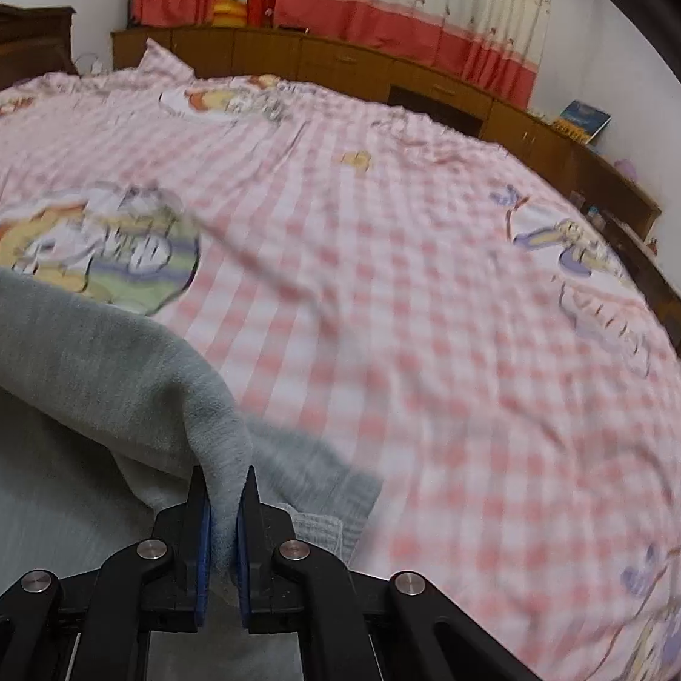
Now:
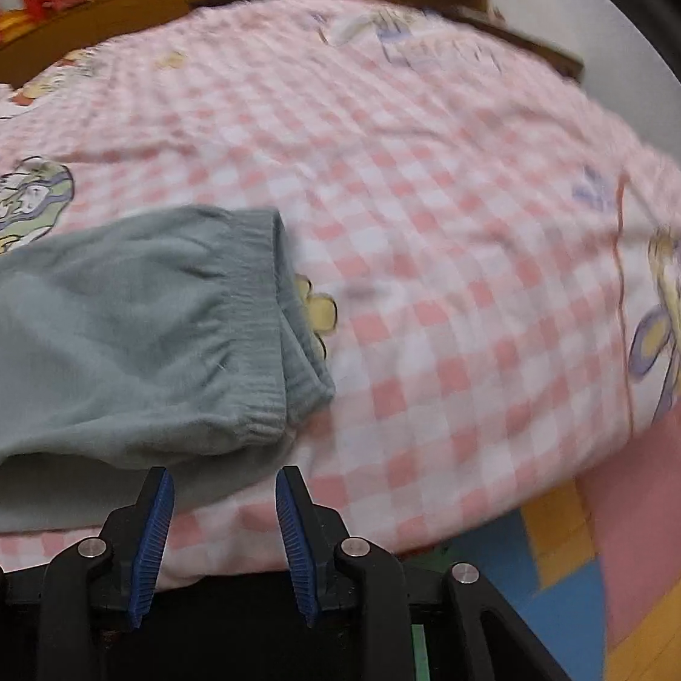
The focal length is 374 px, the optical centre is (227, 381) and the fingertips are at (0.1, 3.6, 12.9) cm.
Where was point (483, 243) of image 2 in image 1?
[517, 612]
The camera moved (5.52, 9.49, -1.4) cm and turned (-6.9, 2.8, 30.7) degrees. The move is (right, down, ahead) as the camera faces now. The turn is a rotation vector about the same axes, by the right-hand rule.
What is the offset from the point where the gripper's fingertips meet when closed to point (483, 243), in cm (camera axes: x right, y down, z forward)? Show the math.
Same point in image 1: (517, 612)
Lens distortion: too large to triangulate
Estimated depth ~ 17.1 cm
Right of the camera ~ 15.0 cm
Down from the camera ~ -8.1 cm
Offset = (right, down, depth) - fingertips = (15.0, -8.1, 17.1) - (0.1, 3.6, 12.9) = (14.9, -11.7, 4.2) cm
Would closing now pinch that exact spot? no
